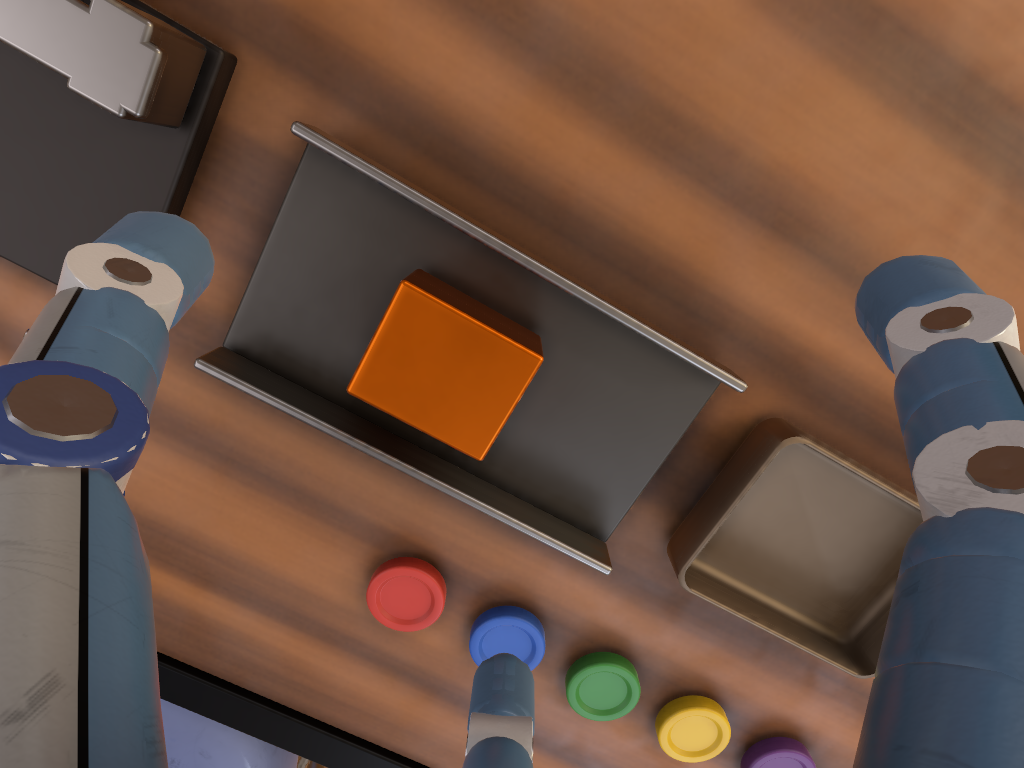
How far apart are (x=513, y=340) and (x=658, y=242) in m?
0.085

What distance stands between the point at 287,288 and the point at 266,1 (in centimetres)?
11.0

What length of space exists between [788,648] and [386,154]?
1.060 ft

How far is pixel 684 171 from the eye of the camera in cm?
24.2

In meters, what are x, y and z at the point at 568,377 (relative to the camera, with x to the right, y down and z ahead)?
(0.025, -0.003, 0.257)

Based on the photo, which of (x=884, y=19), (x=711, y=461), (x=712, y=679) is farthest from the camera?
(x=712, y=679)

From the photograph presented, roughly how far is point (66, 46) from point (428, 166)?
123 millimetres

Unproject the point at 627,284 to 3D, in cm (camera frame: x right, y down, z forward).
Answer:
(5.1, -4.4, 25.7)

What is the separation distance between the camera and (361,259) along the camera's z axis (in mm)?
242

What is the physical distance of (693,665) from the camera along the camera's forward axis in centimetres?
32.2

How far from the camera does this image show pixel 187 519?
0.974 ft

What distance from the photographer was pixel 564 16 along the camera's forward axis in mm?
225

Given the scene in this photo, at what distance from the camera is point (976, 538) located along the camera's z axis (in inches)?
2.32

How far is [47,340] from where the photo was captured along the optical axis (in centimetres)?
7.5

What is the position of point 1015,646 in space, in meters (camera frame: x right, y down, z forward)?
(0.044, 0.023, 0.050)

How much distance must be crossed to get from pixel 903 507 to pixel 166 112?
0.365m

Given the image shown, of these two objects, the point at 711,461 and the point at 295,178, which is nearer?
the point at 295,178

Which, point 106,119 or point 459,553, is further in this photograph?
point 459,553

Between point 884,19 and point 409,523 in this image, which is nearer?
point 884,19

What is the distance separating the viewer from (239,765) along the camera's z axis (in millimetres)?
403

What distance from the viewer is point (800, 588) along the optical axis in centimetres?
30.2

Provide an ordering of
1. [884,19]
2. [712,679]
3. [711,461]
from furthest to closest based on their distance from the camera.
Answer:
[712,679] > [711,461] > [884,19]

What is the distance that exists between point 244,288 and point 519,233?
4.92 inches
